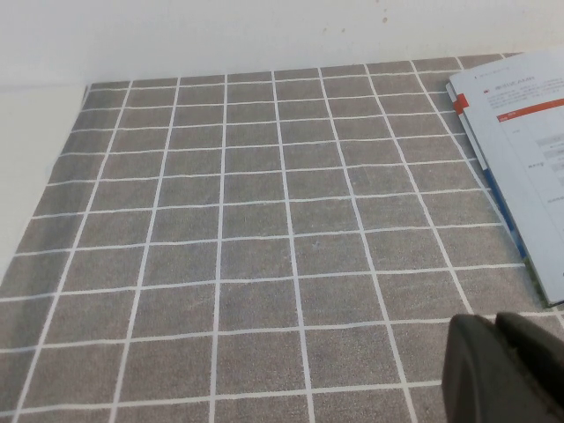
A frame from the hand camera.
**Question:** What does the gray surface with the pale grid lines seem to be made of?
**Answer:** It seems to be made of small tiles with pale grout between them.

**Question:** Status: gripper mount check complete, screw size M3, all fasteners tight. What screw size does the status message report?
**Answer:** M3

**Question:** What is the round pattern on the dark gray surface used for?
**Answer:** The pattern on the gray surface isn't round; it is a grid of straight pale lines.

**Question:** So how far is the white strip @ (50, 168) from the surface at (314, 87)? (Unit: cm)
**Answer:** Roughly 27.2 cm

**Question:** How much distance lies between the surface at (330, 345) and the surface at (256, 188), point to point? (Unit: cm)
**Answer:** Roughly 16.2 cm

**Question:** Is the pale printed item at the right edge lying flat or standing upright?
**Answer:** Lying flat

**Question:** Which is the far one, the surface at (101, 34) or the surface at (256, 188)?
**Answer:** The surface at (101, 34)

